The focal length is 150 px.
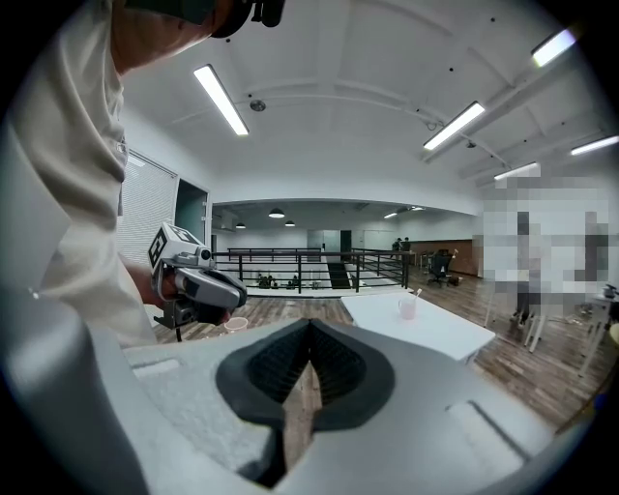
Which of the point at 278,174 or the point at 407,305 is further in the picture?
the point at 278,174

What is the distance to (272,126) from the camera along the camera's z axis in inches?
103.28

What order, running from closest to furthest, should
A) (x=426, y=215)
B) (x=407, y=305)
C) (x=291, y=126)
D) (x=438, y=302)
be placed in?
(x=407, y=305)
(x=438, y=302)
(x=291, y=126)
(x=426, y=215)

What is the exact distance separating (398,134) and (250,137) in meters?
3.390

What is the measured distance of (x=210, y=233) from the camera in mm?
2826

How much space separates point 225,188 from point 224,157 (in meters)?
0.789

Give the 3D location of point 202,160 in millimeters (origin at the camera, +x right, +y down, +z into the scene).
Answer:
(-2306, -1798, 2411)

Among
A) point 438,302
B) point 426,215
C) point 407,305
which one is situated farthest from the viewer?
point 426,215

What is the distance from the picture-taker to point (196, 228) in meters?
2.643

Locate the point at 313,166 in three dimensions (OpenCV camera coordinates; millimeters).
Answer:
(57, -1677, 2875)

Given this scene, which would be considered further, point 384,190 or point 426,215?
point 426,215

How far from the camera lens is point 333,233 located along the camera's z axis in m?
7.183

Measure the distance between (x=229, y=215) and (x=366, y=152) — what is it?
5.666 m

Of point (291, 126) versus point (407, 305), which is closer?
point (407, 305)

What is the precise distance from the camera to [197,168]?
2317 millimetres

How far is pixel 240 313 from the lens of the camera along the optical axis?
212.4cm

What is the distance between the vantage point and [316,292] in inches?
123.81

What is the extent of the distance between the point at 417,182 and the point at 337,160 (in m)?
2.066

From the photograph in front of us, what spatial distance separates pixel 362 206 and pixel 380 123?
432.8cm

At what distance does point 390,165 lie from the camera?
2897mm

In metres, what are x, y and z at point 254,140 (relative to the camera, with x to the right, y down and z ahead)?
(-1.280, -2.386, 2.770)

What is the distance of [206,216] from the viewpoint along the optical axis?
2688mm

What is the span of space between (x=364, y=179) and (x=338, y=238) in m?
4.430
